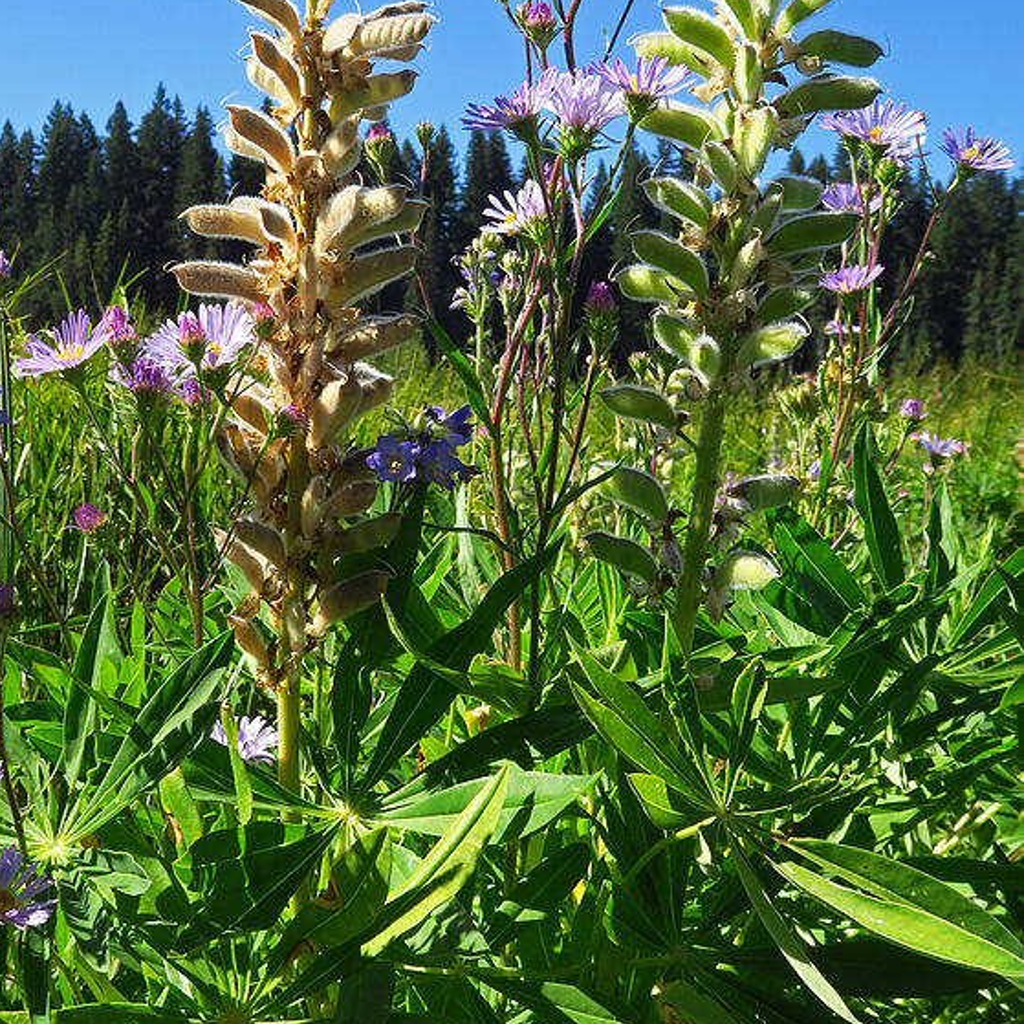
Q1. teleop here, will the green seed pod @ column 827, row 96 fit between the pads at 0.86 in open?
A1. Yes.

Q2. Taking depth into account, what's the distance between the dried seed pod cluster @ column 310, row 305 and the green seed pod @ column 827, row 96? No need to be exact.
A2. Around 6 in.

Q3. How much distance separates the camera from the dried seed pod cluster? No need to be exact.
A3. Around 18 in.

